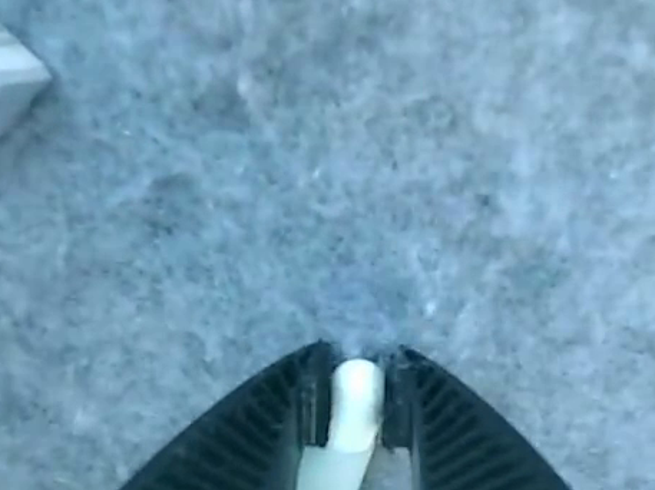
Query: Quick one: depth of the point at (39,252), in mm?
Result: Estimated at 120 mm.
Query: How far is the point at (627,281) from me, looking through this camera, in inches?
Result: It's 4.1 in away.
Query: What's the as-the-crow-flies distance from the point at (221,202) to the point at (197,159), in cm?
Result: Approximately 0.8 cm.
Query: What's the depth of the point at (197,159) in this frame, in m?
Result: The camera is 0.109 m from the point at (197,159).
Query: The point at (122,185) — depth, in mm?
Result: The camera is 113 mm from the point at (122,185).
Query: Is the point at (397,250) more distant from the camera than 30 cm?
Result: no
